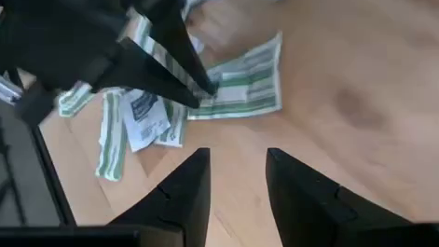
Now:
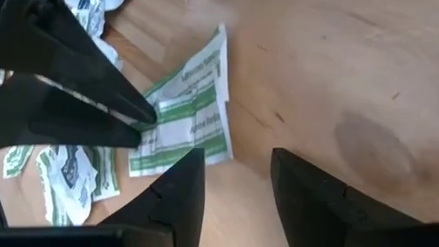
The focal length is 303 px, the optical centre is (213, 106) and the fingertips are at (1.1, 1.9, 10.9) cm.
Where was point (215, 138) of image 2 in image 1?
[265, 98]
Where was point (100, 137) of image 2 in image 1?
[175, 91]
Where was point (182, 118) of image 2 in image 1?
[240, 85]
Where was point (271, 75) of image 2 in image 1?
[305, 67]
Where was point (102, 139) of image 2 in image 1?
[176, 93]
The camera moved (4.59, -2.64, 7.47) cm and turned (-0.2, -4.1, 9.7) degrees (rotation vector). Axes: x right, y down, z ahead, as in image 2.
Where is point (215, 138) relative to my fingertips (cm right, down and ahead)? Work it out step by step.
In image 1: (265, 98)
Lens distortion: small
Without the rotation = (265, 98) rotated by (0.2, 4.1, -9.7) degrees = (285, 86)
Disparity in x = 285 − 215 = 70 px
Pixels from centre = 285 − 213 = 72 px
Depth = (focal length × move right − pixels from centre × move ahead) / disparity = (303 × 4.59 − 72 × 7.47) / 70 = (1390.77 − 537.84) / 70 = 852.93 / 70 = 12.2 cm
Right of the camera = (x − centre x) × depth / focal length = (215 − 213) × 12.2 / 303 = 0.1 cm
Down from the camera = (y − centre y) × depth / focal length = (138 − 106) × 12.2 / 303 = 1.3 cm
From the fingertips = (right, down, depth) − fingertips = (0.1, 1.3, 12.2) − (1.1, 1.9, 10.9) = (-1.0, -0.6, 1.3) cm
Would the fingertips close on that exact spot? maybe
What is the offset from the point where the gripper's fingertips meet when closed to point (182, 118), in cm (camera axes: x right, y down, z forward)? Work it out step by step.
In image 1: (240, 85)
Lens distortion: small
Without the rotation = (240, 85) rotated by (0.2, 4.1, -9.7) degrees = (258, 78)
Disparity in x = 258 − 182 = 76 px
Pixels from centre = 258 − 213 = 45 px
Depth = (focal length × move right − pixels from centre × move ahead) / disparity = (303 × 4.59 − 45 × 7.47) / 76 = (1390.77 − 336.15) / 76 = 1054.62 / 76 = 13.9 cm
Right of the camera = (x − centre x) × depth / focal length = (182 − 213) × 13.9 / 303 = -1.4 cm
Down from the camera = (y − centre y) × depth / focal length = (118 − 106) × 13.9 / 303 = 0.6 cm
From the fingertips = (right, down, depth) − fingertips = (-1.4, 0.6, 13.9) − (1.1, 1.9, 10.9) = (-2.5, -1.3, 3.0) cm
Would the fingertips close on that exact spot? no
